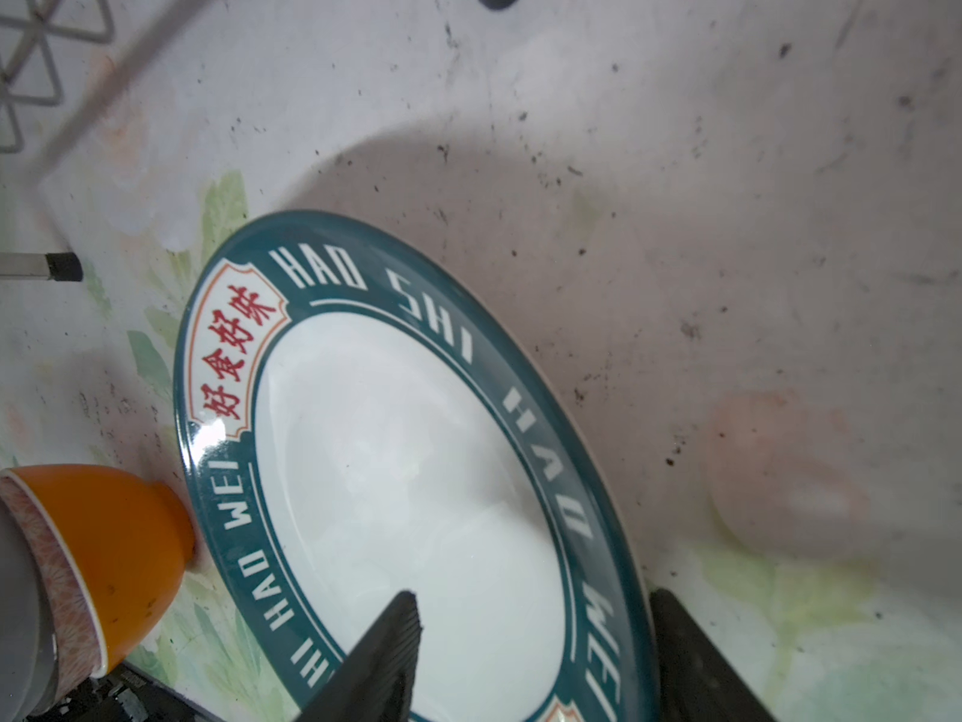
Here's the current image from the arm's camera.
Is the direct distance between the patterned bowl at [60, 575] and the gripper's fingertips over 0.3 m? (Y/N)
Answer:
N.
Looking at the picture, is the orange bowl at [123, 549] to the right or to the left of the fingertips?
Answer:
left
